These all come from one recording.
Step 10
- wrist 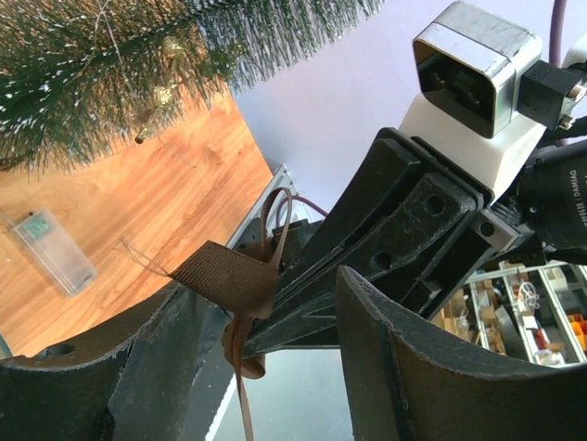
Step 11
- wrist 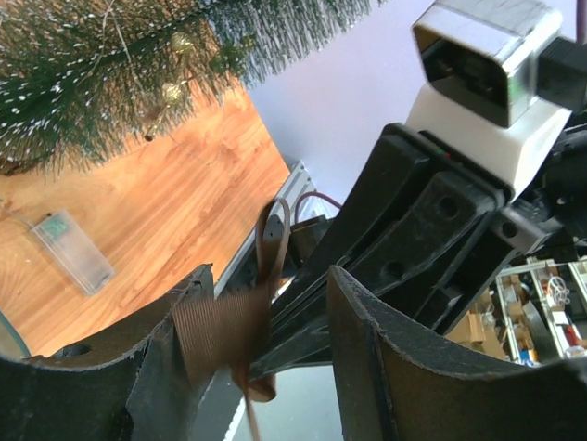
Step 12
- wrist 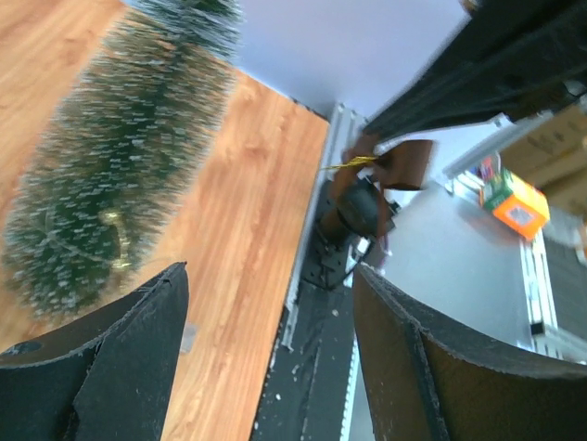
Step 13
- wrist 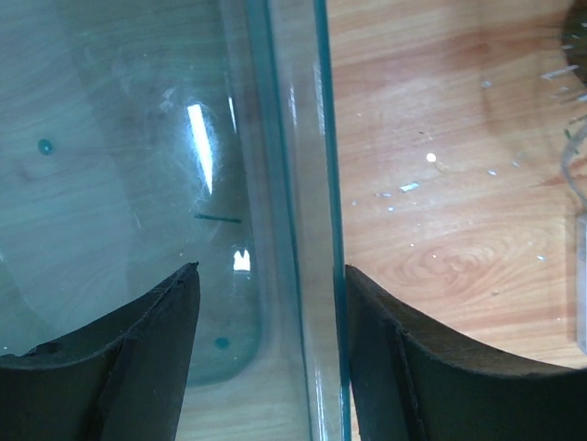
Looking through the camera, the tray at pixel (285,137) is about 7.2 in away.
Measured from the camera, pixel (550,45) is 6.8 in away.
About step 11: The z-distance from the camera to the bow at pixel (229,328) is 5.4 in.
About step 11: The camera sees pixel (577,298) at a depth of 164.3 in.
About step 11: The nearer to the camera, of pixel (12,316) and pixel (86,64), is pixel (86,64).
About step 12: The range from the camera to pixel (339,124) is 31.7 in.
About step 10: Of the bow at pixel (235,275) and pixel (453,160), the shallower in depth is the bow at pixel (235,275).
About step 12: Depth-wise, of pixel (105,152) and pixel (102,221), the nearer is pixel (105,152).
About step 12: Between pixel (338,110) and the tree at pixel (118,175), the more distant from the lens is pixel (338,110).
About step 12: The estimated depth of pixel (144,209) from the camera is 11.2 in.
